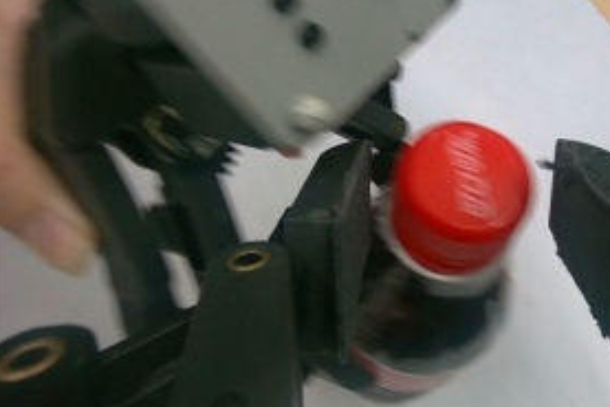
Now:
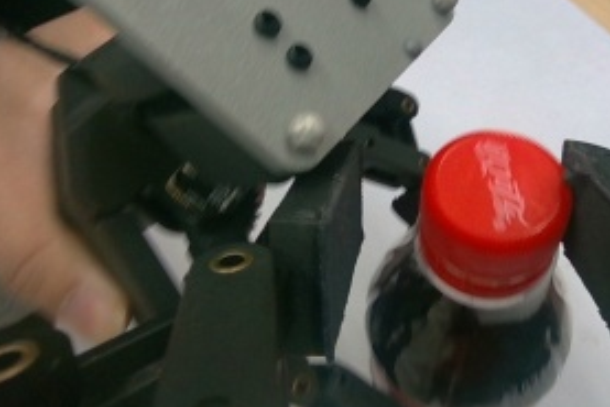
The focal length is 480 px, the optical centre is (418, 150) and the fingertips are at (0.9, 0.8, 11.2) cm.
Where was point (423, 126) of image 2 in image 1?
[402, 86]
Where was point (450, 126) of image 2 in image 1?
[425, 84]
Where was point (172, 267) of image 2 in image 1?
[140, 196]
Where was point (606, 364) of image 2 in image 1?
[546, 330]
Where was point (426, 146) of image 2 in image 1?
[401, 106]
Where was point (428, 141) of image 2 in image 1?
[404, 102]
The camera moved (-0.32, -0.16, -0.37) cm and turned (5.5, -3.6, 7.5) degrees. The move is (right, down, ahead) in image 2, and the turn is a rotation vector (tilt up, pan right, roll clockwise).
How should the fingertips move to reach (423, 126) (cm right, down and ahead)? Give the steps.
In image 1: (402, 86)
Lens distortion: small
Corrected for the turn = (402, 86) rotated by (-5.5, 3.6, -7.5) degrees = (427, 133)
Shift in y = 133 − 126 = 7 px, too small to triangulate
Depth by eye ≈ 38.0 cm
Right of the camera = (x − centre x) × depth / focal length = (423 − 418) × 38.0 / 480 = 0.4 cm
Down from the camera = (y − centre y) × depth / focal length = (126 − 150) × 38.0 / 480 = -1.9 cm
Offset = (right, down, depth) − fingertips = (0.4, -1.9, 38.0) − (0.9, 0.8, 11.2) = (-0.5, -2.7, 26.8) cm
Between the fingers? no
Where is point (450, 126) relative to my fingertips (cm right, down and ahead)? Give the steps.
In image 1: (425, 84)
Lens distortion: small
Corrected for the turn = (425, 84) rotated by (-5.5, 3.6, -7.5) degrees = (449, 128)
Shift in y = 128 − 126 = 2 px, too small to triangulate
Depth by eye ≈ 38.0 cm
Right of the camera = (x − centre x) × depth / focal length = (450 − 418) × 38.0 / 480 = 2.5 cm
Down from the camera = (y − centre y) × depth / focal length = (126 − 150) × 38.0 / 480 = -1.9 cm
Offset = (right, down, depth) − fingertips = (2.5, -1.9, 38.0) − (0.9, 0.8, 11.2) = (1.6, -2.7, 26.8) cm
Between the fingers? no
